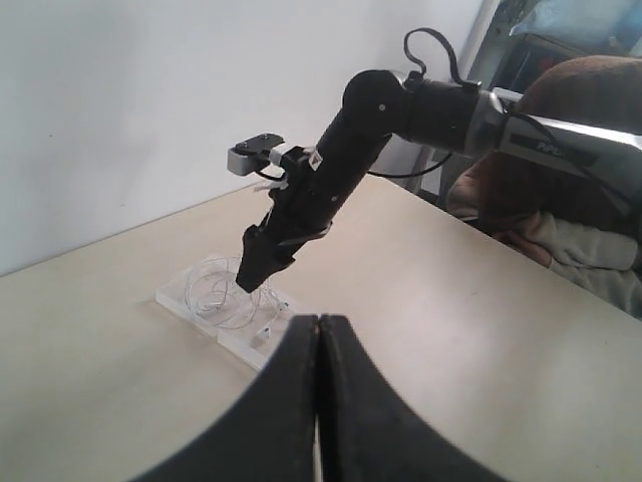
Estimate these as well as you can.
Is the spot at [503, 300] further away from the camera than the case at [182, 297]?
yep
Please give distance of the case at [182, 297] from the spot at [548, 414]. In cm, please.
about 46.8 cm
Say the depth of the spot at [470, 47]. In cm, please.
about 132.2 cm
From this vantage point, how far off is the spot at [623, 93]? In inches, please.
about 30.3 in
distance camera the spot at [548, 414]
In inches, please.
about 23.8 in
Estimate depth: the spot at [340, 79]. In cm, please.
about 93.3 cm
